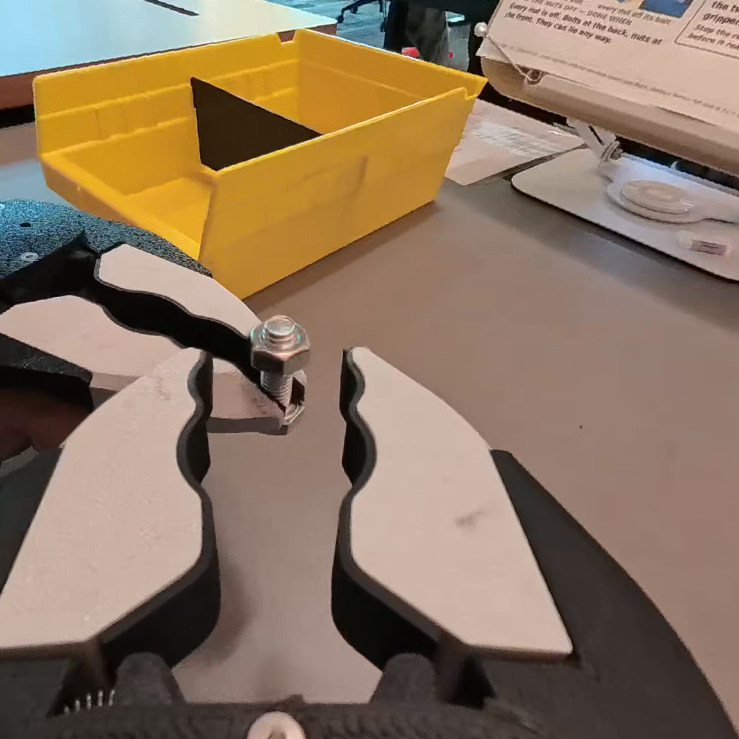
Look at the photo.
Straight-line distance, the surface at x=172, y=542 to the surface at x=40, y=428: 13.2cm.
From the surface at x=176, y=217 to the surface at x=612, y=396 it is 35.2cm.
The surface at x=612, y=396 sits 34.6cm from the camera.
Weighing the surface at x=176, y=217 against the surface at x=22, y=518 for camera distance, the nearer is the surface at x=22, y=518.
